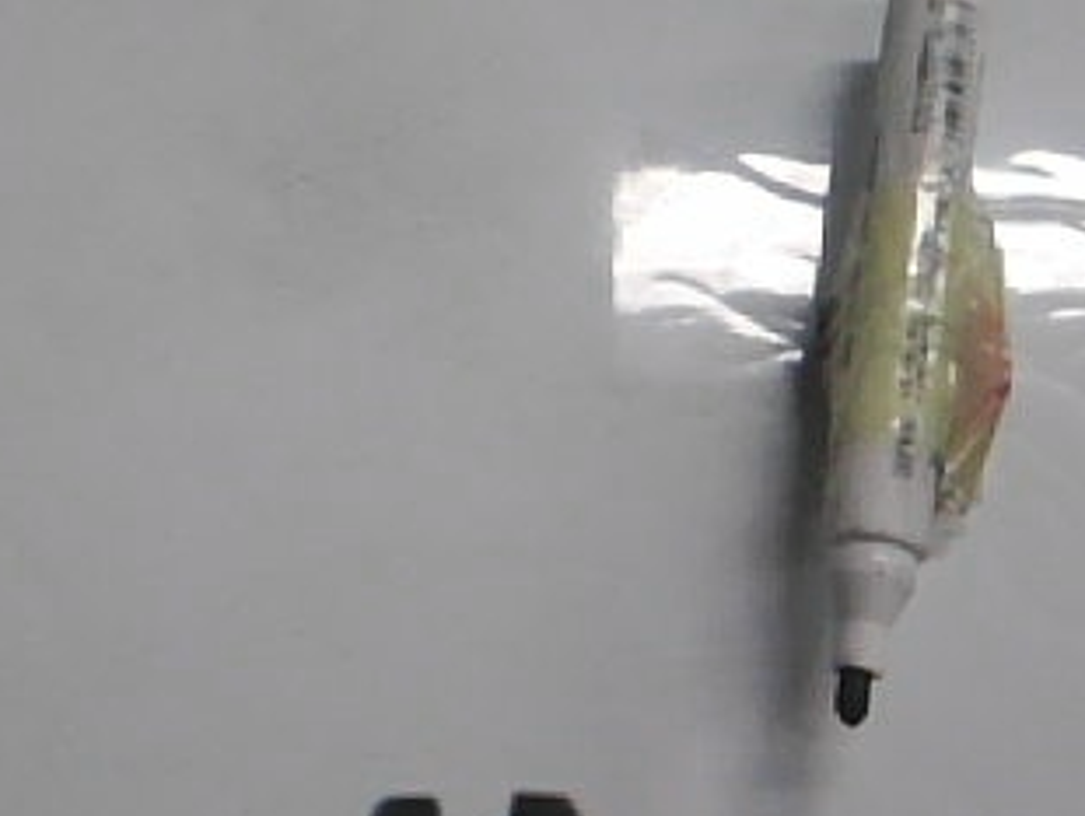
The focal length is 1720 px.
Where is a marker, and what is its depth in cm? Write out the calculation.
Location: (911, 309)
Opposite edges: (823, 328), (998, 322)
Apparent span = sqrt((998 - 823)^2 + (328 - 322)^2) = 175 px
True span ≈ 2.6 cm
Depth = focal length * true span / apparent span = 1720 * 2.6 / 175 = 25.6 cm
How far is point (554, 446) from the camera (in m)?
0.275
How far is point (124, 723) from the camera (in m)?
0.255
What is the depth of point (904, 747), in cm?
25.9
